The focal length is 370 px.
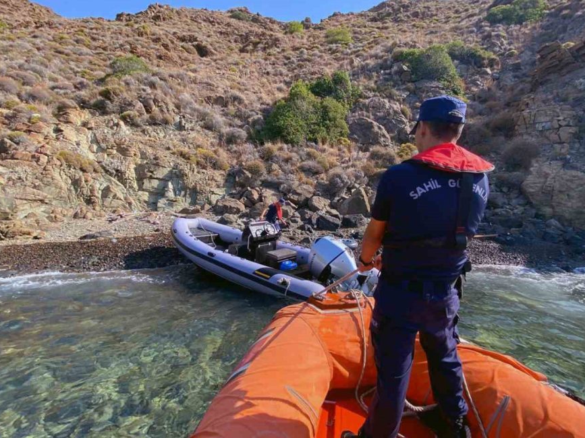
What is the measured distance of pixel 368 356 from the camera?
291 centimetres

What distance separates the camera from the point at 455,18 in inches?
1288

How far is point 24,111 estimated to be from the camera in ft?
45.3

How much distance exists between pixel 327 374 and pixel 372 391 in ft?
1.89

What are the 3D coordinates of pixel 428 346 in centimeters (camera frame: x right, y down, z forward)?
(76, 71, 202)

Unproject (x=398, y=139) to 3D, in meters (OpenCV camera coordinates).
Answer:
(5.67, -4.23, 19.31)

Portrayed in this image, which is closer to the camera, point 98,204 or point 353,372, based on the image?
point 353,372

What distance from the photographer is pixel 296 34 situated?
3394 cm

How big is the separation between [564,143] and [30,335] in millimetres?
17048

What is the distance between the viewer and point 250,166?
15.2 metres

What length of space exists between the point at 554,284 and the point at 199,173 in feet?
39.2

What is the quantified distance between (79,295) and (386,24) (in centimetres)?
3678

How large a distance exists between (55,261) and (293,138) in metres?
11.9

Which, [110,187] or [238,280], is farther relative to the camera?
[110,187]

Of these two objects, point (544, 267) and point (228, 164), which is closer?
point (544, 267)

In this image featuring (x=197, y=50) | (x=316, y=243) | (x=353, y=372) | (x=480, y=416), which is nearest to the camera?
(x=480, y=416)

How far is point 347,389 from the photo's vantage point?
2.98 meters

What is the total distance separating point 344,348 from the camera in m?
2.90

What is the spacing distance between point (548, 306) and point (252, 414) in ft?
21.2

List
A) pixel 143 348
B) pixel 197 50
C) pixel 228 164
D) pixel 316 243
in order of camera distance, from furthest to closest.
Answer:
pixel 197 50 > pixel 228 164 > pixel 316 243 > pixel 143 348

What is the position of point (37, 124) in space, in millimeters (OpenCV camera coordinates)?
(-8836, -3276, 13319)

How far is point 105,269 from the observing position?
27.2 feet

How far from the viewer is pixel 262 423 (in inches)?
74.6
